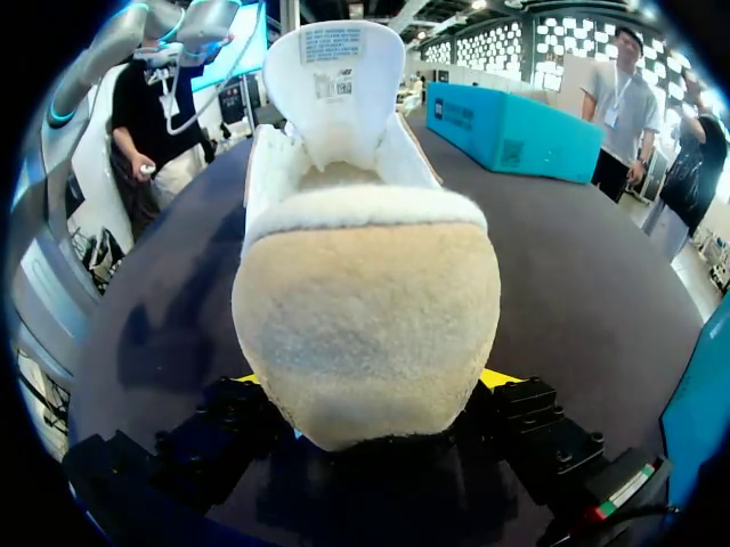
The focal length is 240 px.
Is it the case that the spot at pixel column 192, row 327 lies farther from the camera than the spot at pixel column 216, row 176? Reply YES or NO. NO
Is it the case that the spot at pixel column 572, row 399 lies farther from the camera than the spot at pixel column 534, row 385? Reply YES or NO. YES
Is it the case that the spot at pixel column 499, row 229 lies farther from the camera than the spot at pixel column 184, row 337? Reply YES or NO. YES
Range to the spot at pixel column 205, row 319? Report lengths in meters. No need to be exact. 0.16
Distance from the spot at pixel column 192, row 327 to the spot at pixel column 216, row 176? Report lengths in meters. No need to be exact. 0.44
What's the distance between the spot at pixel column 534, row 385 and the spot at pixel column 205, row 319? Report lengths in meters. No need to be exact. 0.22
